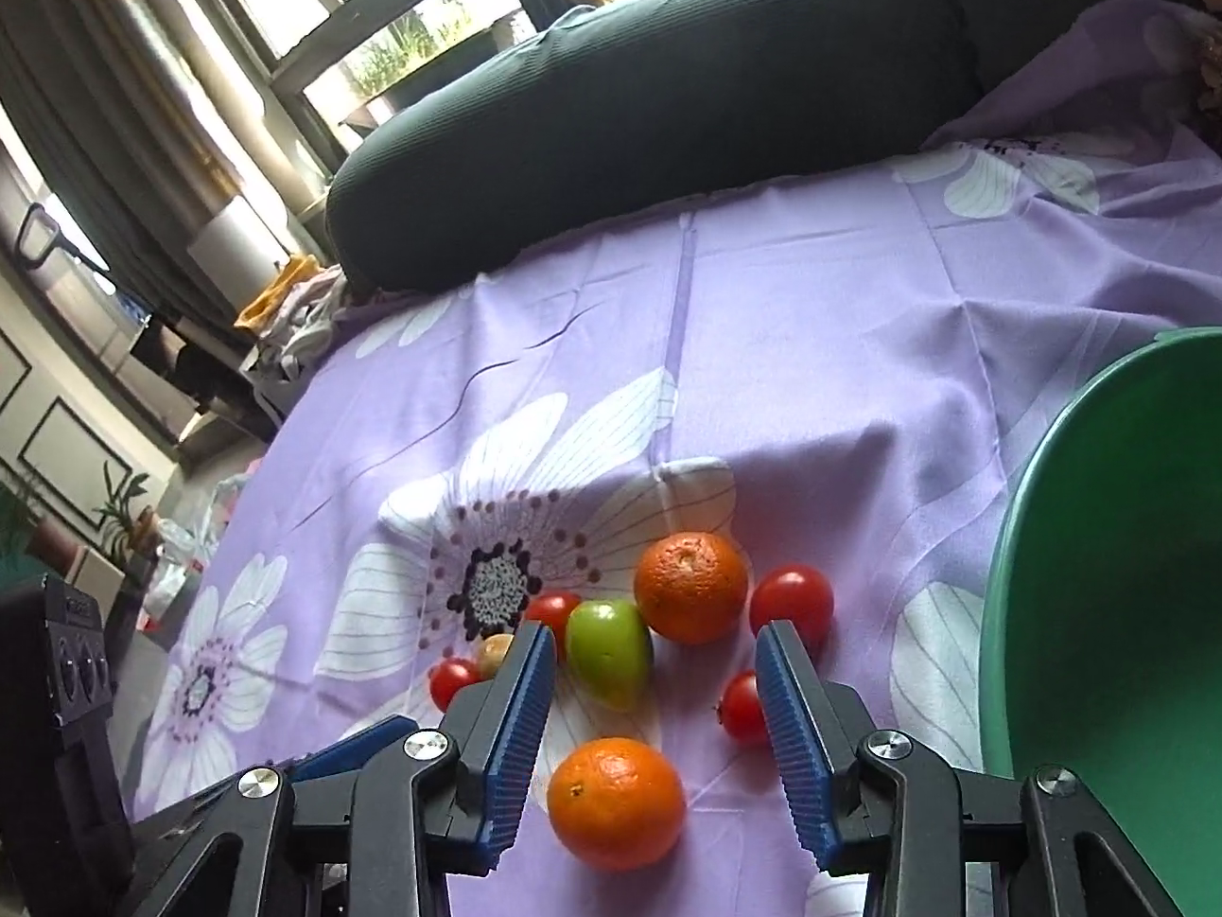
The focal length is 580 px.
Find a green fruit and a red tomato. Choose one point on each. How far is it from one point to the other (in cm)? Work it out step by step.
Green fruit: pixel (608, 641), depth ≈ 20.7 cm
Red tomato: pixel (792, 594), depth ≈ 19.0 cm
Offset across the image ≈ 6.6 cm
Depth offset = 20.7 - 19.0 = 1.7 cm
Straight-line distance = √(offset across the image² + depth offset²) = √(6.6² + 1.7²) = 6.8 cm
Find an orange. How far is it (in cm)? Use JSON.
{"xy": [613, 799], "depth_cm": 15.6}
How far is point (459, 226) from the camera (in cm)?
56.3
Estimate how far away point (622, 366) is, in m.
0.325
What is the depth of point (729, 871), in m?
0.158
